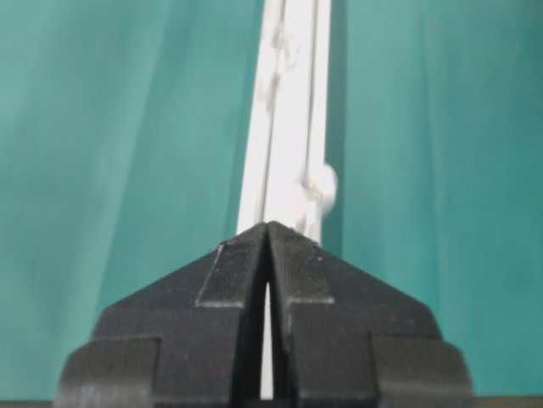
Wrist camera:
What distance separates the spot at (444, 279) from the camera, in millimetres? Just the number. 425
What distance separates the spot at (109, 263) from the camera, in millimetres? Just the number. 394
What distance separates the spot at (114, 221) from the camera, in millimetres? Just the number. 409
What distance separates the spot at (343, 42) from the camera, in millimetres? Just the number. 518
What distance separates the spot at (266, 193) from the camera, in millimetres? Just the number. 405
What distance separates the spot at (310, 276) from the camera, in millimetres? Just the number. 99
